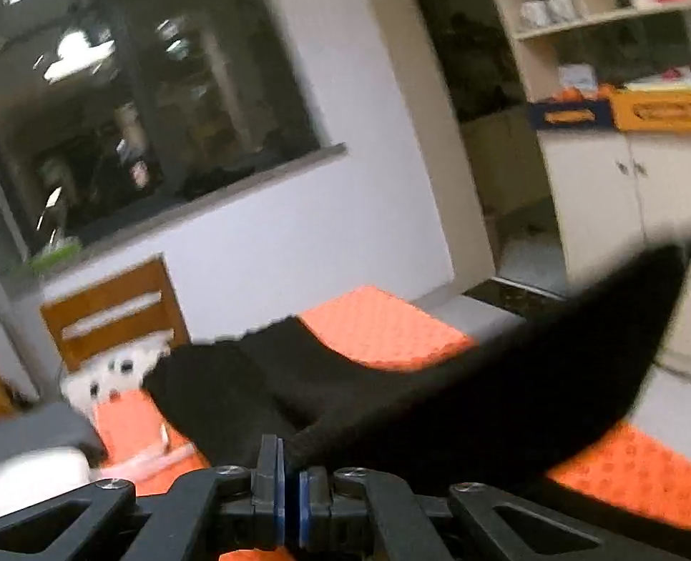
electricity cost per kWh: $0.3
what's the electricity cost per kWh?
It's $0.3 per kWh.

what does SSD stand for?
solid-state drive

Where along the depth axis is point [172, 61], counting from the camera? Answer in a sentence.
The depth of point [172, 61] is 6.8 ft.

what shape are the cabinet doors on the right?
They're rectangular.

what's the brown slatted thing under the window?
a wooden chair back

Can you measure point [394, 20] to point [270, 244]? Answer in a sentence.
The segment joining point [394, 20] and point [270, 244] has a length of 4.0 ft.

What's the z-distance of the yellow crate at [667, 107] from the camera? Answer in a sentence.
Measured from the camera, the yellow crate at [667, 107] is 4.0 ft away.

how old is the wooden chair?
Can't tell its age from a photo.

